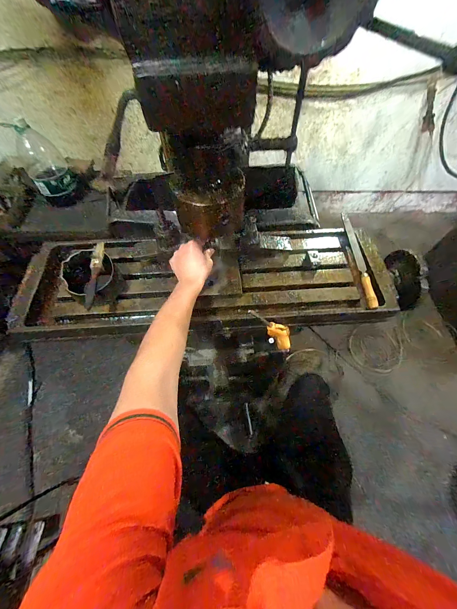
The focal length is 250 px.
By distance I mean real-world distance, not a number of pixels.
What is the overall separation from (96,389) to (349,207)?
2.029 meters

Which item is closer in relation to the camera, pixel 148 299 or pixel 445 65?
pixel 445 65

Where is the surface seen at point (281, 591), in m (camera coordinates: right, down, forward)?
(0.030, 0.163, 0.140)

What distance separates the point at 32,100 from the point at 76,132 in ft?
0.765

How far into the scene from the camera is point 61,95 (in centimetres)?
129.1

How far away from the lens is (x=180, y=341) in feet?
1.219

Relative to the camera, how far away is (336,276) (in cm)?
54.9

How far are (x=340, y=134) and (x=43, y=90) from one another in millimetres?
1631

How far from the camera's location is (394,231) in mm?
2059

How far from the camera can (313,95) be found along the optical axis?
1287 millimetres

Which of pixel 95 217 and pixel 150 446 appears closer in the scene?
pixel 150 446

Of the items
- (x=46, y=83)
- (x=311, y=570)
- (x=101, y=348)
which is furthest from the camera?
(x=46, y=83)

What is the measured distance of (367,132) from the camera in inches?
57.25

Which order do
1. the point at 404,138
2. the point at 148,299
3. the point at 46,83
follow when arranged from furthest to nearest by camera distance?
1. the point at 404,138
2. the point at 46,83
3. the point at 148,299

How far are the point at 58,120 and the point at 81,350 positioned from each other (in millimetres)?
1583

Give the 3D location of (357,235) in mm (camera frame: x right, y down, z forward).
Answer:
(326, -174, 625)

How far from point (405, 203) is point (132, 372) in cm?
234.2

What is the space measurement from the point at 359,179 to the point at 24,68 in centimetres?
202.0

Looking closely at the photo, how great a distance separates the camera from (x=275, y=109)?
135.2 cm

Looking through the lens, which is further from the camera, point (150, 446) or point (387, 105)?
point (387, 105)

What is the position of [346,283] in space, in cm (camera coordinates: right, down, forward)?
(26.0, -4.7, 54.3)

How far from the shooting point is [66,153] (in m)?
1.483

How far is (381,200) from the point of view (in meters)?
1.874
